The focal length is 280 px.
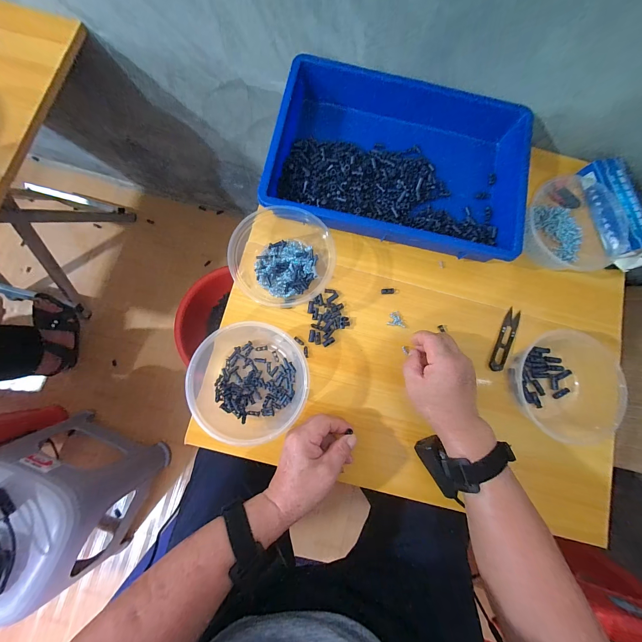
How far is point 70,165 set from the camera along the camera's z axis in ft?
3.301

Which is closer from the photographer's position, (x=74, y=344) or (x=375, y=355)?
(x=375, y=355)

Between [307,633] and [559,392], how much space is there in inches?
17.03

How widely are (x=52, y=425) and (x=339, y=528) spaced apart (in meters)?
0.876

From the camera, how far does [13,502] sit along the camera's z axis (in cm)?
54.1

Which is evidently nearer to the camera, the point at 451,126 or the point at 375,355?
the point at 375,355

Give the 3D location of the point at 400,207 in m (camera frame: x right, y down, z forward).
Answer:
(0.122, -0.175, 0.432)

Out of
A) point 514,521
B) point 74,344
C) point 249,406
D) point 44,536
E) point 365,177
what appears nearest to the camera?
point 514,521

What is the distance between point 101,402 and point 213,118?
86.5 cm

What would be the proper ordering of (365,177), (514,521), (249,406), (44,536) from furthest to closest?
(44,536) > (365,177) > (249,406) > (514,521)

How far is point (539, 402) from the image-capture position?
401 mm

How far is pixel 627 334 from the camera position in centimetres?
68.8

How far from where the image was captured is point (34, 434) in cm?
75.7

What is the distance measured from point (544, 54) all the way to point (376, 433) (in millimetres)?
546

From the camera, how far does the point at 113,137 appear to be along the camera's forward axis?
2.515 ft

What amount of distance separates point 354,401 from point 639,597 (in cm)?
71.3

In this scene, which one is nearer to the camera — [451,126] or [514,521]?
[514,521]

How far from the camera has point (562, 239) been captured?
0.440m

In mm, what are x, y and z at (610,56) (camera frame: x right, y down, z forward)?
(363, -331, 351)

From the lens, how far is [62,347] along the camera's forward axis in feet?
2.710

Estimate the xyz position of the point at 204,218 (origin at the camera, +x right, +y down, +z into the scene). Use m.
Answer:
(-0.410, -0.362, 0.990)

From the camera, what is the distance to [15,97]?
1.507 feet

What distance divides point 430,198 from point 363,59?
225 mm
